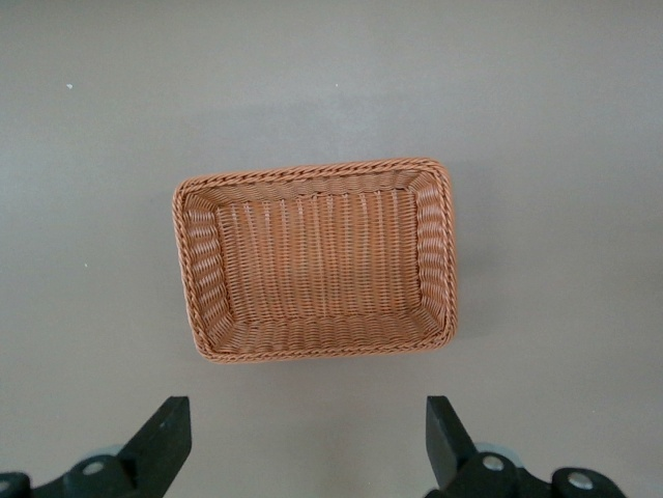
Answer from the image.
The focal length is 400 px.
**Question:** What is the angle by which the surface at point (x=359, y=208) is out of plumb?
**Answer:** 89 deg

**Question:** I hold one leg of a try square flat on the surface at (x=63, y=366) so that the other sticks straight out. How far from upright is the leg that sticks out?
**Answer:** 0 deg

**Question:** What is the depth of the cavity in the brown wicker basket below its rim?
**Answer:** 0.057 metres

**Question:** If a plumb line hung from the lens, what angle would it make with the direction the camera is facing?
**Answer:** 9 deg

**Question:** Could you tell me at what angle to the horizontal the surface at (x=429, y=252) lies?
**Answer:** 64 deg

